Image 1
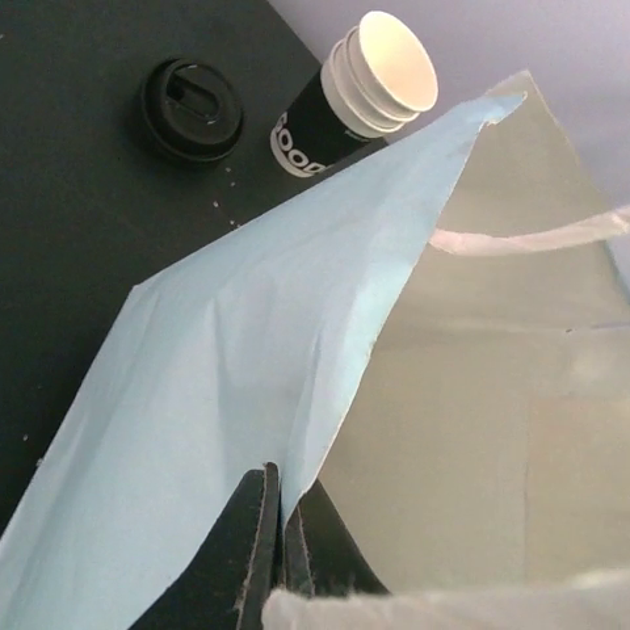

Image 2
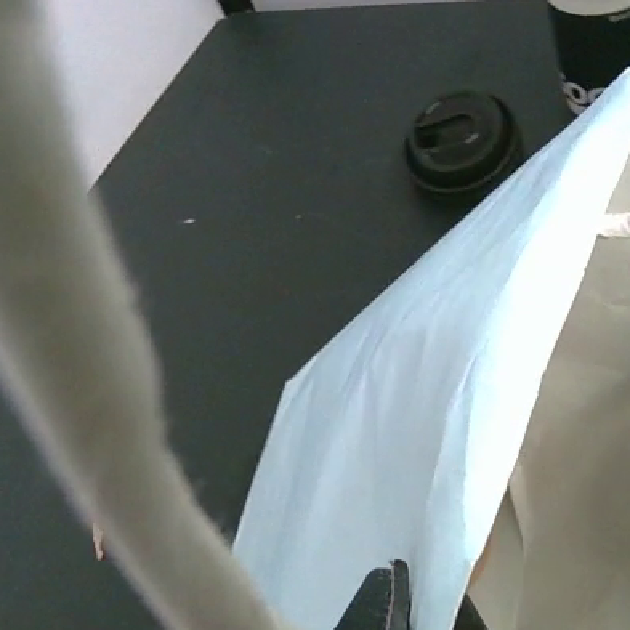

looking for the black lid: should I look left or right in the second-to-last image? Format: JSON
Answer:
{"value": "left"}
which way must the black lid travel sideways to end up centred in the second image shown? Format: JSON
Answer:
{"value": "left"}
